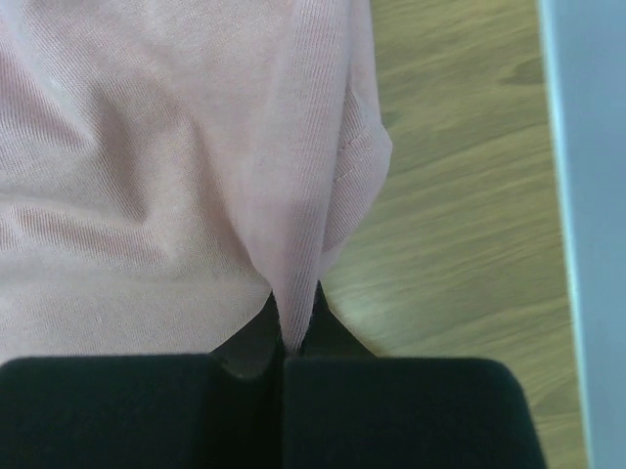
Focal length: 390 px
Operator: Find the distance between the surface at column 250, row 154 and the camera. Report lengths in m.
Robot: 0.136 metres
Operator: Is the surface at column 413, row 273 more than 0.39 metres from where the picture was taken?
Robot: No
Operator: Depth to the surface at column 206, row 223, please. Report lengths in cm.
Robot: 14.7 centimetres
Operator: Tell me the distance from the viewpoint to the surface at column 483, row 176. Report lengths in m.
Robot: 0.176 metres
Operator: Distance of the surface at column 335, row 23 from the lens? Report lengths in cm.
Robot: 11.5 centimetres
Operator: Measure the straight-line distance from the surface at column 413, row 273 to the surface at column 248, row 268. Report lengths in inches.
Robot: 3.0 inches
